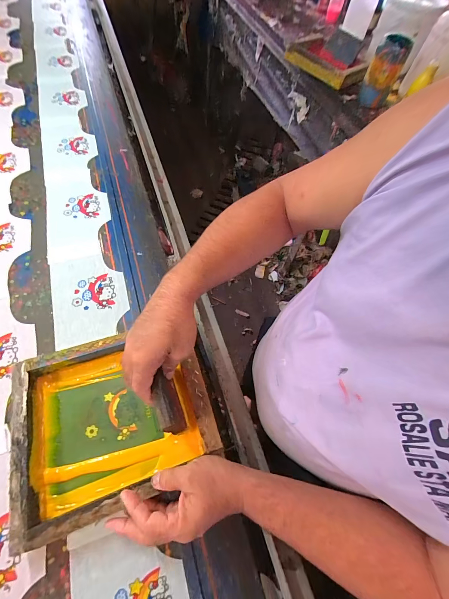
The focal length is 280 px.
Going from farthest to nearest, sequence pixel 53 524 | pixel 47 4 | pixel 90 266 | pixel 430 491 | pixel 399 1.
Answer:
pixel 47 4, pixel 399 1, pixel 90 266, pixel 53 524, pixel 430 491

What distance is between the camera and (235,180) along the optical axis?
2.00m

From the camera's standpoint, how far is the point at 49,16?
1093 mm

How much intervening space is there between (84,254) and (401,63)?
1.03 meters

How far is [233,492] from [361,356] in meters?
0.23

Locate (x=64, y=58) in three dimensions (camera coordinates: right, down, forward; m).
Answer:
(-0.545, -0.820, 0.950)

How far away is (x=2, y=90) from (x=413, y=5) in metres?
1.31

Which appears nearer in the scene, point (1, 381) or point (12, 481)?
point (12, 481)

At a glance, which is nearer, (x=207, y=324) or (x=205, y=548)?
(x=205, y=548)

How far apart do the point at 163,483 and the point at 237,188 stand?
1.96 meters

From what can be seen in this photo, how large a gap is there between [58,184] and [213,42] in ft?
5.08

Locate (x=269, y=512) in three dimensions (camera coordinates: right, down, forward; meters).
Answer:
(0.055, 0.259, 0.340)

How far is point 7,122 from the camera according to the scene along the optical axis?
2.543ft

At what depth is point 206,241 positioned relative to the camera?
1.266ft

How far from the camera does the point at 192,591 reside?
359 millimetres

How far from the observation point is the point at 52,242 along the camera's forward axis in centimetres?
59.1

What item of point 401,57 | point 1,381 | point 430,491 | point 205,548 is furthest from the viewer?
point 401,57

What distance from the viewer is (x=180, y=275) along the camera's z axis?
36.0cm

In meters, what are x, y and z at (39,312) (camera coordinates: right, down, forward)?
(-0.342, 0.024, 0.518)

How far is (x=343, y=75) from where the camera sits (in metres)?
0.88

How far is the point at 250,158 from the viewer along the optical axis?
2.09 m

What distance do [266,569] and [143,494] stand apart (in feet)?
0.75
